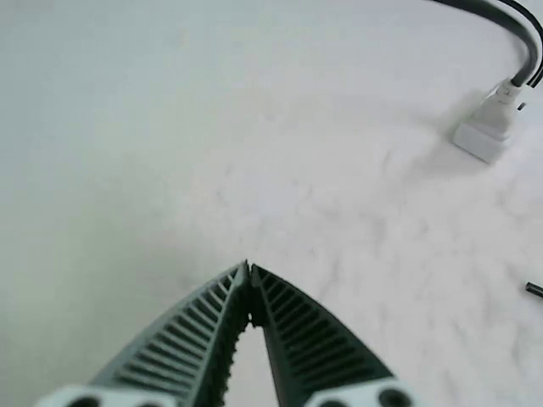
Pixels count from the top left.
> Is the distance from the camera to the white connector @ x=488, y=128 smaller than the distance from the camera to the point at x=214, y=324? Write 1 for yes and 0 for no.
0
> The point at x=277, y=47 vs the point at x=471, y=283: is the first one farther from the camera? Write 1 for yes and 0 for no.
1
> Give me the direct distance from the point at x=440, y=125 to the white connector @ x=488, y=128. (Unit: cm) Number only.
2.5
